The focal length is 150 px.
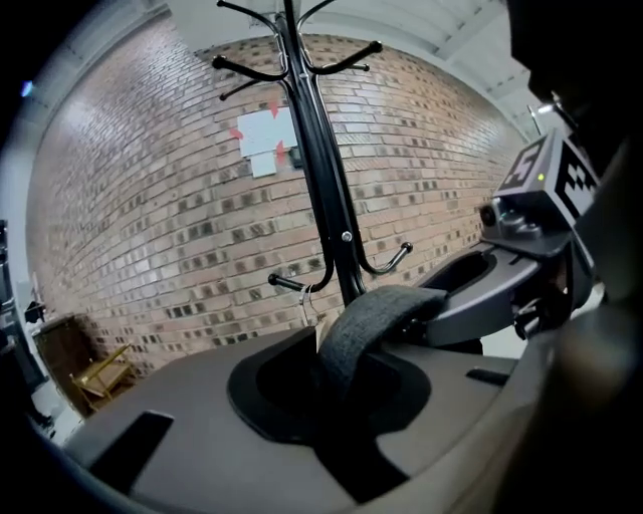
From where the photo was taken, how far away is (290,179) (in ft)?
1.735

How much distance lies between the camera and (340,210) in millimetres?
175

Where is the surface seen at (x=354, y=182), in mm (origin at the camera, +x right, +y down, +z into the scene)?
(129, -302, 576)

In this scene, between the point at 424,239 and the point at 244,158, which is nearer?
the point at 244,158

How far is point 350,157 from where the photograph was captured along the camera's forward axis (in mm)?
560

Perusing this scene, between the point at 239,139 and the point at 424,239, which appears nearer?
the point at 239,139

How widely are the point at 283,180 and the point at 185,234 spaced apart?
44.6 centimetres

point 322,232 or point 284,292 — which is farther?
point 284,292

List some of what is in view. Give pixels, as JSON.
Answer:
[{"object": "grey backpack strap", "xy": [374, 313]}]

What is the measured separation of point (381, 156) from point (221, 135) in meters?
0.691

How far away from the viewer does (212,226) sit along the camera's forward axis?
495 mm

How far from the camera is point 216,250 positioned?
50.8 cm

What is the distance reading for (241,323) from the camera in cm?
55.4

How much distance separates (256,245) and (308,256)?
0.201 metres

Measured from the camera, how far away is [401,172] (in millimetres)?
611

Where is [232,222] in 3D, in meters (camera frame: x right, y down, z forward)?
(-0.335, -0.125, 0.509)

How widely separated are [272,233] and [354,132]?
0.563 metres

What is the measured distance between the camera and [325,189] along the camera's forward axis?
0.569 ft
